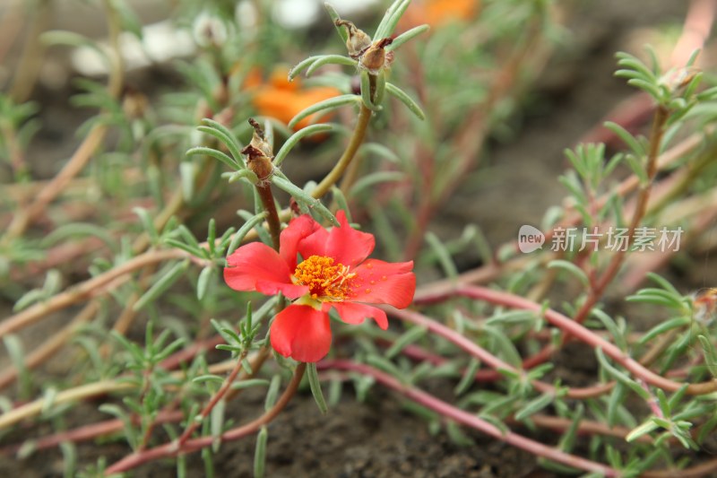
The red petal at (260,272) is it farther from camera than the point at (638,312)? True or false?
False
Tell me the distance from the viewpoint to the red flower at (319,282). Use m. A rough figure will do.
The depth is 0.22 m.
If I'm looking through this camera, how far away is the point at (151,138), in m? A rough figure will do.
About 0.30 m.
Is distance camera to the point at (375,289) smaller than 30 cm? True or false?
True
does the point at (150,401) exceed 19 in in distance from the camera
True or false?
False
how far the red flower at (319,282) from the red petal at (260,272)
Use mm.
Around 13 mm.
